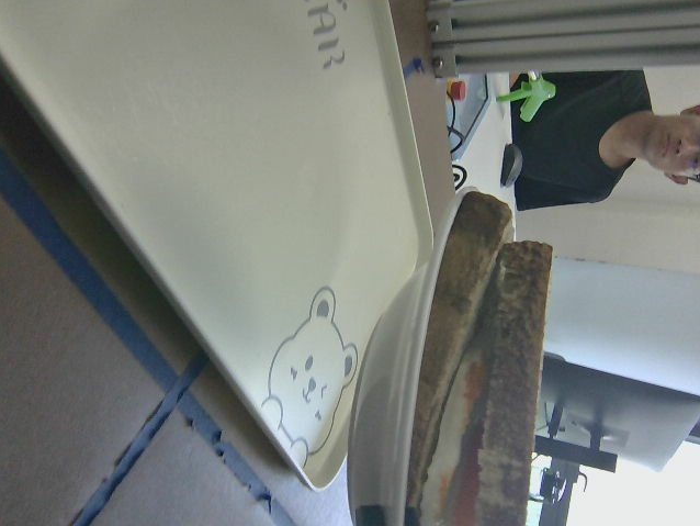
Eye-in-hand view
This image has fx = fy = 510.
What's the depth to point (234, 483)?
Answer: 30.8 cm.
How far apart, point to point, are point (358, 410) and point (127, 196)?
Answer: 13.3 cm.
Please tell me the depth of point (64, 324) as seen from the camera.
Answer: 20.0 cm.
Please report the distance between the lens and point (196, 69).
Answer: 24.0 cm.
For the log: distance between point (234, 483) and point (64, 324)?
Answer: 16.0 cm.
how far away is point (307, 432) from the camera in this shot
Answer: 37.6 cm.
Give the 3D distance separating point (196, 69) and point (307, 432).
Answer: 25.8 cm.
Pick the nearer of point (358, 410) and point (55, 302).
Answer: Point (358, 410).
